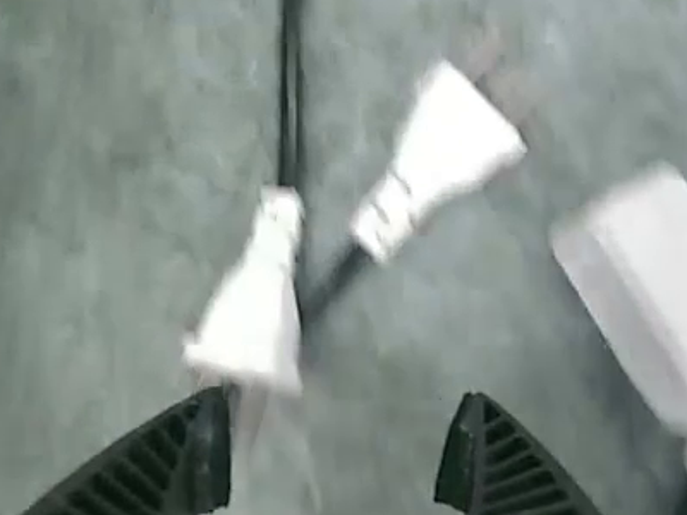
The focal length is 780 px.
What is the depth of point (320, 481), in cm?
17.9
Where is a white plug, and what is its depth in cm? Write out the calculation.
Position in the image: (457, 139)
Edge pixels: (353, 232), (489, 101)
Size in pixels = √((489 - 353)² + (232 - 101)²) = 189 px
Actual size ≈ 4.2 cm
Depth = focal length × actual size / size in pixels = 780 × 4.2 / 189 = 17.3 cm
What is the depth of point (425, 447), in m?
0.18
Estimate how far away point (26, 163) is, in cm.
16.9
